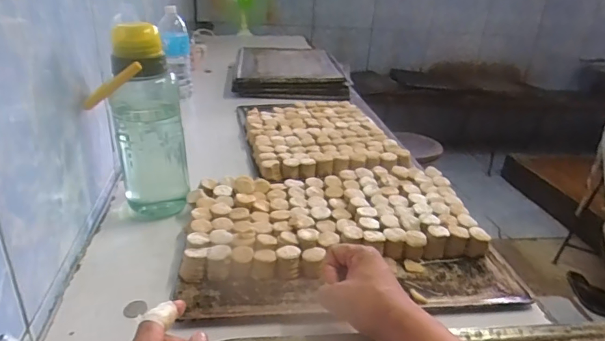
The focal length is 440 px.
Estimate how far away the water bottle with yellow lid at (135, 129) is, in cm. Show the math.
Edges: (112, 27), (176, 214)
Real size ≈ 30.6 cm
Size in the image = √((176 - 112)² + (214 - 27)²) = 198 px
Depth = focal length × real size / size in the image = 440 × 30.6 / 198 = 68.0 cm
